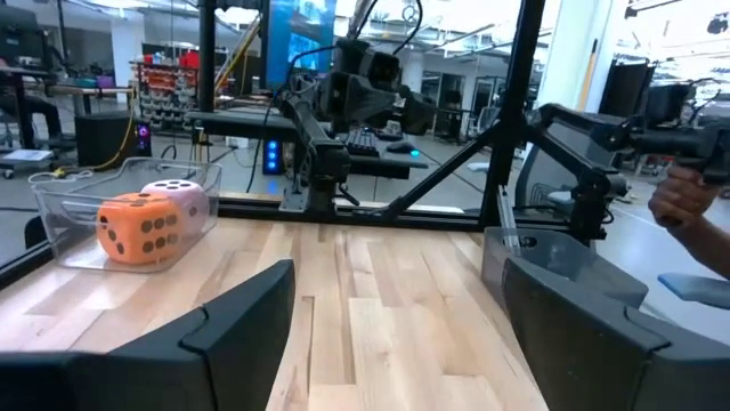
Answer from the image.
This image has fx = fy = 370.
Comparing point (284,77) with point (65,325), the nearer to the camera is point (65,325).
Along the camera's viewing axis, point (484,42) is 438.2 centimetres out.
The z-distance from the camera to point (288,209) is 74.2 centimetres.
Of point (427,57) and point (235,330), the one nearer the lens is point (235,330).
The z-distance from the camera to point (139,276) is 48.3 centimetres.
